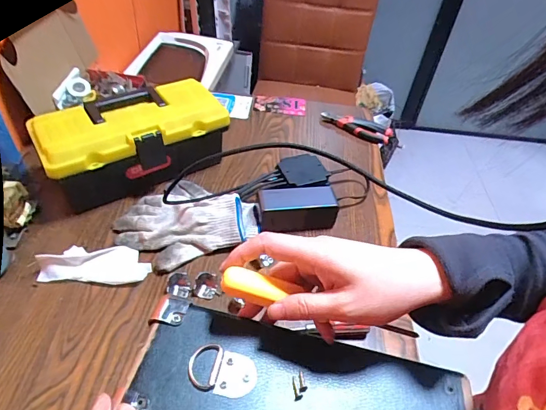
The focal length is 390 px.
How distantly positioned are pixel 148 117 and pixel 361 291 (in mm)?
491

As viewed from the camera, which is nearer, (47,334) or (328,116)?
(47,334)

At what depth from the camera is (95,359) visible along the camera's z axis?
476 mm

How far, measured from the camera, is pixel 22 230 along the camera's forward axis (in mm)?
583

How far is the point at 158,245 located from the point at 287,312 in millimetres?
369

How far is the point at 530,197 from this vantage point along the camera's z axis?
184.7cm

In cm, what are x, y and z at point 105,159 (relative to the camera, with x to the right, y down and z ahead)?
(-24.6, -6.7, 57.7)

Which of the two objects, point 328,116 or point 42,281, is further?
point 328,116

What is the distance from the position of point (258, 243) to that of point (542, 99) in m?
2.50

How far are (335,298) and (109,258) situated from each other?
40.8 centimetres

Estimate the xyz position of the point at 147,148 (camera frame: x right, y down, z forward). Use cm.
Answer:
(-19.6, -8.9, 61.6)

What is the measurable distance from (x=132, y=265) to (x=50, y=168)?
175mm

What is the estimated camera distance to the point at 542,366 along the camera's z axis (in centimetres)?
19.6

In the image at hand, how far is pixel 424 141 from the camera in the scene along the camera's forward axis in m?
1.98

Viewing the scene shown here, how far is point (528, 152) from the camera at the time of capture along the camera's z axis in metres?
2.00

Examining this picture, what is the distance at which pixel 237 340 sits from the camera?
29.2cm

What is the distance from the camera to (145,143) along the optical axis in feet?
2.00

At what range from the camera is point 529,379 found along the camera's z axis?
0.665ft

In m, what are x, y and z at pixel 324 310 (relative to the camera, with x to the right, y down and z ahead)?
(0.033, 0.068, 0.256)

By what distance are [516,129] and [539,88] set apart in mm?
239

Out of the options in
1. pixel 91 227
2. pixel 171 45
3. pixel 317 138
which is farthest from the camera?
pixel 171 45

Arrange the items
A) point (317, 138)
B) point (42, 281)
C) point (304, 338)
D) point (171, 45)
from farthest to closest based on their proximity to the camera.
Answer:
point (171, 45)
point (317, 138)
point (42, 281)
point (304, 338)

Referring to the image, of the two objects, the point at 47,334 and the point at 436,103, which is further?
the point at 436,103
